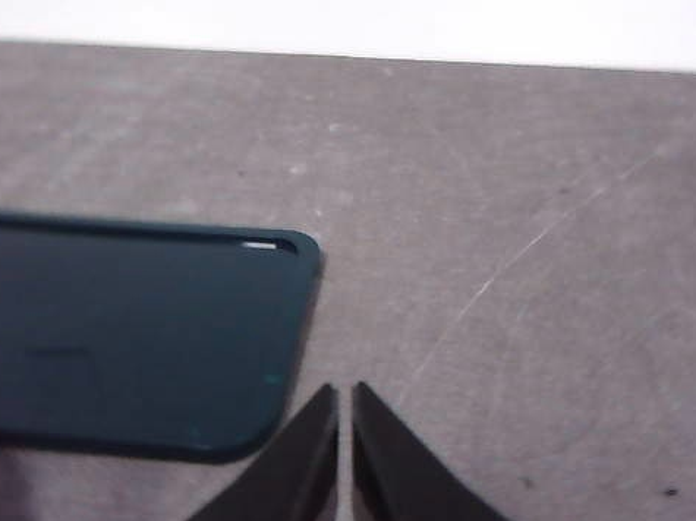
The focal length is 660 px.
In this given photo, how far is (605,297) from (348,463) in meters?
0.178

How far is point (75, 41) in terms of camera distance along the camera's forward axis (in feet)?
2.411

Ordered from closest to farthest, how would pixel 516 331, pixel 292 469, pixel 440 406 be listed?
pixel 292 469 < pixel 440 406 < pixel 516 331

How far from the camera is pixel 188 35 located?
712 mm

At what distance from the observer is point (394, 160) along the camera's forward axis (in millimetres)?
500

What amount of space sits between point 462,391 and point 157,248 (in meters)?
0.198

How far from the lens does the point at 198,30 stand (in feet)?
2.320

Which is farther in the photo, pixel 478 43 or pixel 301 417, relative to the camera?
pixel 478 43

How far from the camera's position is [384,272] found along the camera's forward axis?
1.227ft

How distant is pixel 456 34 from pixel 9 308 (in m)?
0.519

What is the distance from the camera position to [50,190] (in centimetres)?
44.9

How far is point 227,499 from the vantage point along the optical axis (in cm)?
8.1

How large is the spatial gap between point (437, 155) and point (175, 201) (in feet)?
0.656

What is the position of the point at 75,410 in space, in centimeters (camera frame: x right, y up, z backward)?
(-11.5, -6.3, -28.0)

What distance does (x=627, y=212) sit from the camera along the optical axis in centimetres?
43.6

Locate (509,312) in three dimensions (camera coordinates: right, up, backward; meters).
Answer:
(0.084, -0.027, -0.346)

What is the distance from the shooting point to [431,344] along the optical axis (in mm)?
324

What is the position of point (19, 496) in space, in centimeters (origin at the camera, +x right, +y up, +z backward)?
(-12.3, -8.9, -24.9)

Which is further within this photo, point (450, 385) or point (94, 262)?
point (94, 262)

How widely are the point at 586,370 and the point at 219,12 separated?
55.6 centimetres

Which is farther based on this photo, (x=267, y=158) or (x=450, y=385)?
(x=267, y=158)

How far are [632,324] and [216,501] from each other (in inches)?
11.98

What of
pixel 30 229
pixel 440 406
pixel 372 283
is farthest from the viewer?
pixel 30 229
